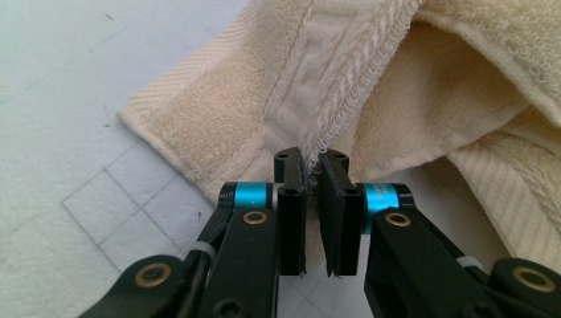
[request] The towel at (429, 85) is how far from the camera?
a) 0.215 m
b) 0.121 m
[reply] b)
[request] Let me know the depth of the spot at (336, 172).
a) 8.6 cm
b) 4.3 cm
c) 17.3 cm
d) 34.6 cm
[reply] a)
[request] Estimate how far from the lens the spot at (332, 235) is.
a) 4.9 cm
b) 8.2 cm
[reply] b)
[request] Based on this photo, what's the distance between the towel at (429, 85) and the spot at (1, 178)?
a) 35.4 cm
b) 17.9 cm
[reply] b)
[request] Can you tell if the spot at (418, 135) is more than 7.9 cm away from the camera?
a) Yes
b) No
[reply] a)
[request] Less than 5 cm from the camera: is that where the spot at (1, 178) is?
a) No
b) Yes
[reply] a)
